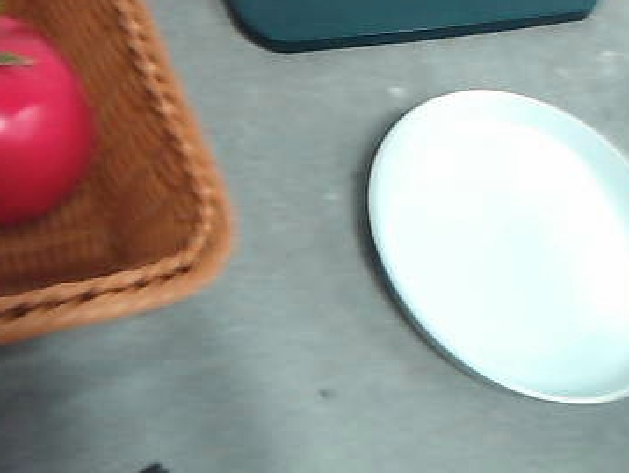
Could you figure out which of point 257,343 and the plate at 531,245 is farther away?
The plate at 531,245 is the farther one.
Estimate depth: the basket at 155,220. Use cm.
Maybe 32.8 cm.
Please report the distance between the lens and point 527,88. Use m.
I'd say 0.491 m.
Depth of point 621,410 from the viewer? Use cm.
Point 621,410 sits about 39.1 cm away.
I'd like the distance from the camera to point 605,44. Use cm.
Roughly 53.8 cm.
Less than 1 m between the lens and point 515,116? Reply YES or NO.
YES.
